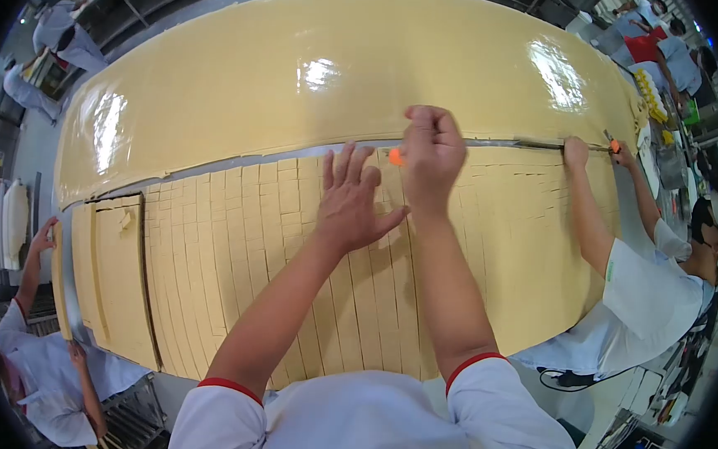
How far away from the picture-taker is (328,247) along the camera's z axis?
1.189ft

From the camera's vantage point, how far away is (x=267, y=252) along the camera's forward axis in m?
0.462

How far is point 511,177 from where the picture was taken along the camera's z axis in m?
0.491

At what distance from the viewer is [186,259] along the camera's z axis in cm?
45.9

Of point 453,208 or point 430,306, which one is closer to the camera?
point 430,306

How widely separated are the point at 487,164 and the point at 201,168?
24.44 inches

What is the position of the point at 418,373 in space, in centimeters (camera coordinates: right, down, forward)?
(12.4, 31.1, 46.3)

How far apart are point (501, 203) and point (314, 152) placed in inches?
15.81

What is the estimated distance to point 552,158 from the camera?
0.503m

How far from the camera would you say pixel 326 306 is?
45.9 centimetres

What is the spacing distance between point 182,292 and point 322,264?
0.358m

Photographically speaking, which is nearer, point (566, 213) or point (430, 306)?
point (430, 306)

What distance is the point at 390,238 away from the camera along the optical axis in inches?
18.58

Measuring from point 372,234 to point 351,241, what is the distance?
1.50 inches

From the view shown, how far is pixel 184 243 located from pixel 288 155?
296 millimetres

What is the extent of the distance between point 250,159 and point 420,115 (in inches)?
14.26

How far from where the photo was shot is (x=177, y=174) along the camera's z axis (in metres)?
0.480

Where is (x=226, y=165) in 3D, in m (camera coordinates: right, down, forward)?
(-0.277, -0.121, 0.477)

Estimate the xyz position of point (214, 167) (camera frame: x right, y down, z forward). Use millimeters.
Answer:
(-307, -119, 476)

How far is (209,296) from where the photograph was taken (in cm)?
45.2
